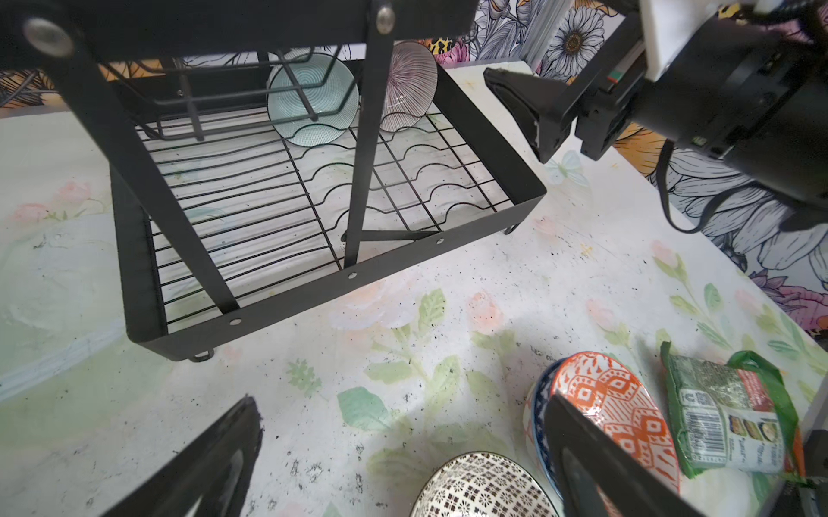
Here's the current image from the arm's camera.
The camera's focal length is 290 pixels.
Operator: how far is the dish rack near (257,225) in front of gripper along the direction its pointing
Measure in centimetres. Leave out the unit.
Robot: 24.1
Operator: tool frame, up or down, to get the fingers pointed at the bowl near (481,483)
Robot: down
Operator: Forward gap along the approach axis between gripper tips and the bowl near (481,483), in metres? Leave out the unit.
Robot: 0.065
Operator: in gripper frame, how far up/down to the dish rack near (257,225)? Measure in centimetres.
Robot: down 3.5
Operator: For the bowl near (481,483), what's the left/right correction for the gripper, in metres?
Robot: right 0.063
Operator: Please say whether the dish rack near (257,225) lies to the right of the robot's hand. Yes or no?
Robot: no
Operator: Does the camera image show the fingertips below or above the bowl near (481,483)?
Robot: above
